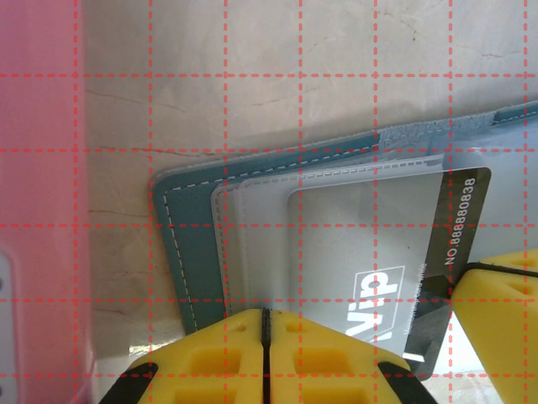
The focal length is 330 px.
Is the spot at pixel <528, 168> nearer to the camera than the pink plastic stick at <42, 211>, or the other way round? pink plastic stick at <42, 211>
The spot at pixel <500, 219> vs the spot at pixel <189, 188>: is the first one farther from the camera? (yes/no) yes
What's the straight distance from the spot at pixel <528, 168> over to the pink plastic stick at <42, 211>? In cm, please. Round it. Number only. 12
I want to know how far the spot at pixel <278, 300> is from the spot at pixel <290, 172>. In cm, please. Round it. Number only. 4
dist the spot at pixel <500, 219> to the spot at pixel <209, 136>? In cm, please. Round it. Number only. 9
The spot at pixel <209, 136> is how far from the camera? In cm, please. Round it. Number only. 7
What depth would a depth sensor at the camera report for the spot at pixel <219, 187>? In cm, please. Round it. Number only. 7
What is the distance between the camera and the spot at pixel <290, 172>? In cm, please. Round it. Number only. 8
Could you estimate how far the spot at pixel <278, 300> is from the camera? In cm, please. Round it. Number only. 9
